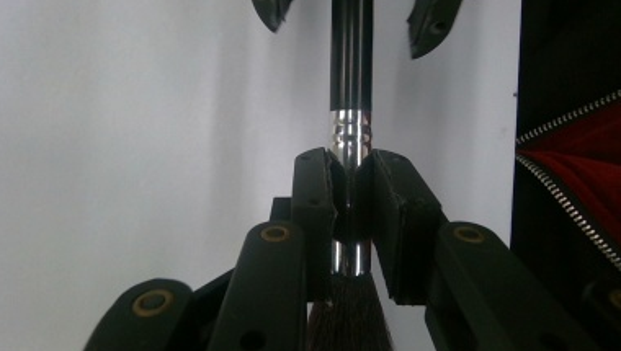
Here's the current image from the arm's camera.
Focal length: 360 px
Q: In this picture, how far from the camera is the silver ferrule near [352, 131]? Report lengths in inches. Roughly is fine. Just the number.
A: 3
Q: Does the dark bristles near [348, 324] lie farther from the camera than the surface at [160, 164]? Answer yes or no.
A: No
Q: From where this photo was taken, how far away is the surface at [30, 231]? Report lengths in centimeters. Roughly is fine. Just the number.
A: 15
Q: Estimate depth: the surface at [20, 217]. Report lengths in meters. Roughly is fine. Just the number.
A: 0.15
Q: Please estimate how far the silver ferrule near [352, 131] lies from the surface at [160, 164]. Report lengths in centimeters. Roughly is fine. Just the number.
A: 11
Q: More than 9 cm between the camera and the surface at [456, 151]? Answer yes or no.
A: Yes
